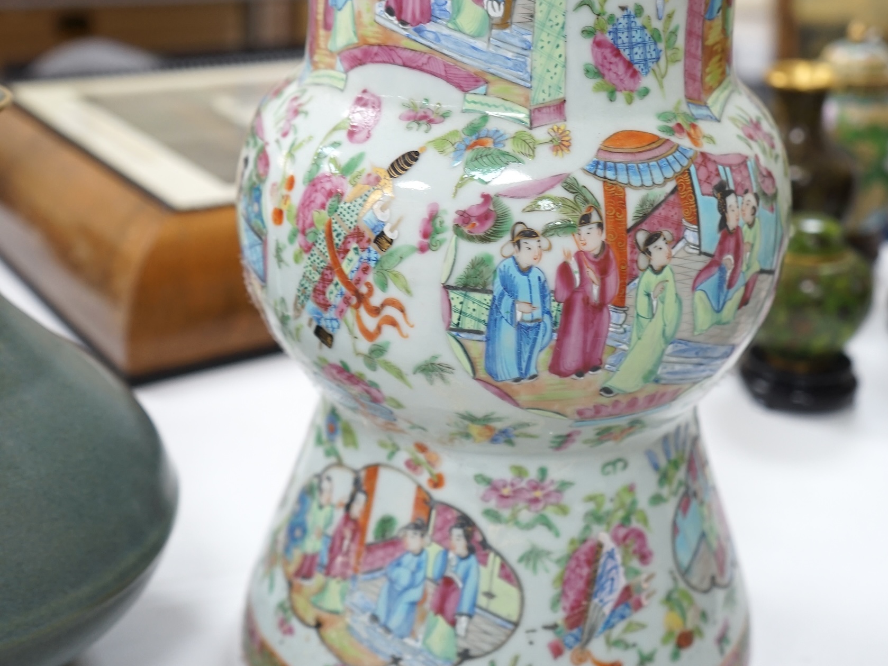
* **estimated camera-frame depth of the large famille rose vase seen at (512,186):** 546 mm
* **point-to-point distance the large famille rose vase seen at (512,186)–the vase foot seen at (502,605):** 148 mm
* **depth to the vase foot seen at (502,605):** 586 mm
